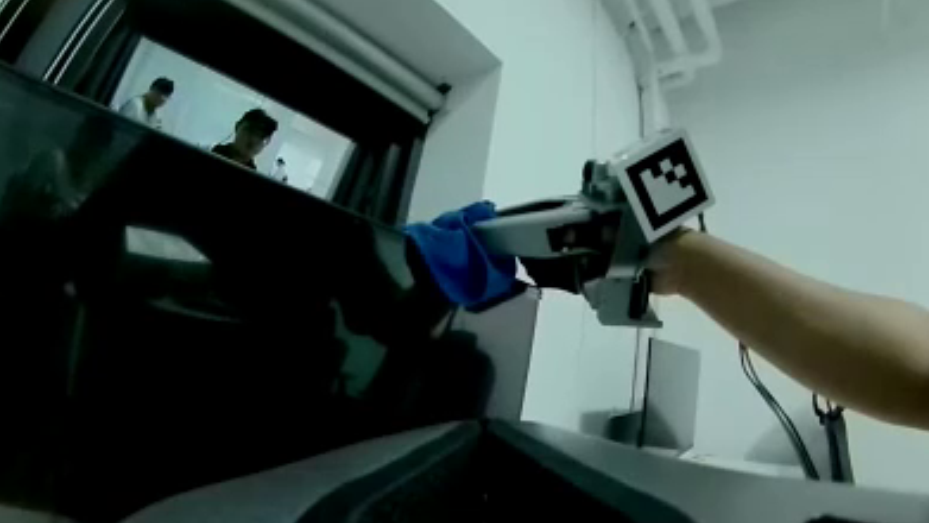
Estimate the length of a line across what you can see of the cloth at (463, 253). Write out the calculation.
True span ≈ 8.1 cm
Edges: (448, 212), (483, 306)
Span in pixels = √((483 - 448)² + (306 - 212)²) = 100 px
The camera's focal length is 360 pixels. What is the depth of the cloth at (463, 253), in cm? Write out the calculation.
Distance = focal length × true span / span in pixels = 360 × 8.1 / 100 = 29.2 cm
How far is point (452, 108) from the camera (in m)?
0.840
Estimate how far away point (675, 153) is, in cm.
23.4
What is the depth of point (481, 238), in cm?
28.4
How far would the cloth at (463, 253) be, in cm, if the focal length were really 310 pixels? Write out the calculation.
Distance = focal length × true span / span in pixels = 310 × 8.1 / 100 = 25.1 cm
